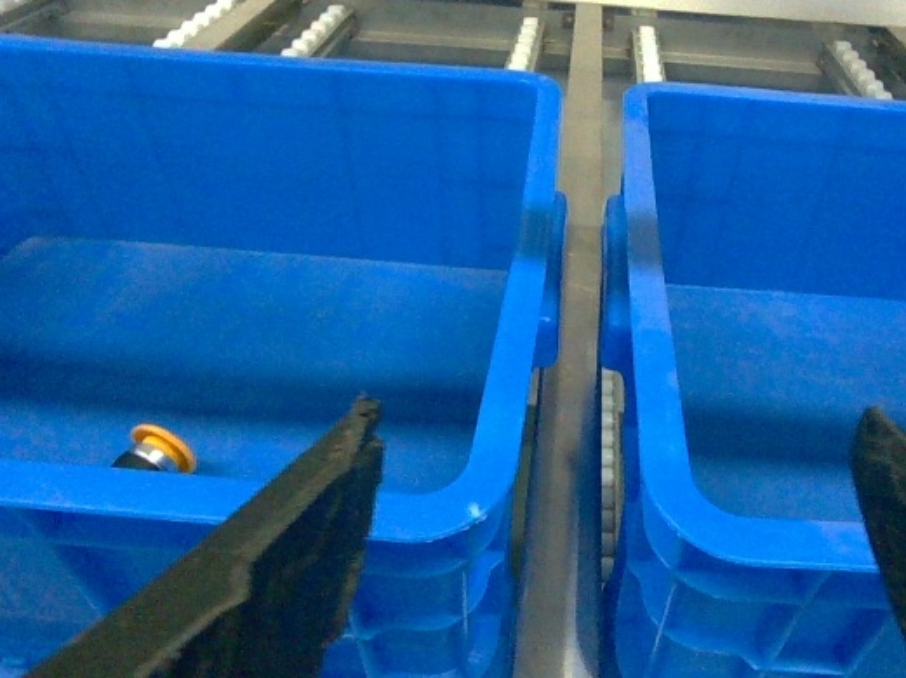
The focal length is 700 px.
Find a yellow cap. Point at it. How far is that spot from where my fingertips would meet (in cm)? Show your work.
Where the fingertips would meet: at (607, 437), depth: about 10.1 cm
Yellow cap: at (146, 433), depth: about 37.7 cm
Forward = object depth - fingertip depth = 37.7 - 10.1 = 27.6 cm
Right of the fingertips: about -22.4 cm
Down from the fingertips: about 6.1 cm
Straight-line distance = sqrt(forward^2 + right^2 + down^2) = sqrt(27.6^2 + (-22.4)^2 + 6.1^2) = 36.1 cm
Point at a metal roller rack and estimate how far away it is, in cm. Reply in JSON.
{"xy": [599, 47], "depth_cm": 88.1}
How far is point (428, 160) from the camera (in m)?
0.47
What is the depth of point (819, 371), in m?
0.48
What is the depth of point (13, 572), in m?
0.23
